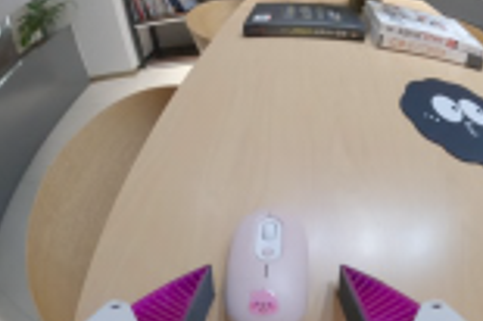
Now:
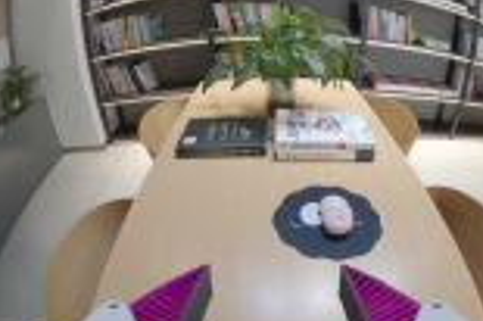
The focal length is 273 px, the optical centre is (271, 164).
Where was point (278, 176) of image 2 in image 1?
[388, 63]
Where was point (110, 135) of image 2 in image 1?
[143, 59]
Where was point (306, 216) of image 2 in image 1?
[441, 109]
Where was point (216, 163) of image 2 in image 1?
[301, 43]
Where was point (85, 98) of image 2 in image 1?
[116, 21]
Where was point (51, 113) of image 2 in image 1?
[77, 42]
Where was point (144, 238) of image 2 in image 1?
[202, 126]
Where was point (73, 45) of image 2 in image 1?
out of view
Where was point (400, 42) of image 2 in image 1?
out of view
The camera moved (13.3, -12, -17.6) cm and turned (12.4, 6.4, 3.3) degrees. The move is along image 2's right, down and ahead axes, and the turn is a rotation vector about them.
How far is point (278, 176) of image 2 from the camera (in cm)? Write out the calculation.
Match in image 1: (388, 63)
Lens distortion: too large to triangulate
Depth by eye ≈ 65.6 cm
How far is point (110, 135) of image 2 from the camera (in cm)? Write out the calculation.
Match in image 1: (143, 59)
Lens distortion: too large to triangulate
Depth by eye ≈ 233.8 cm
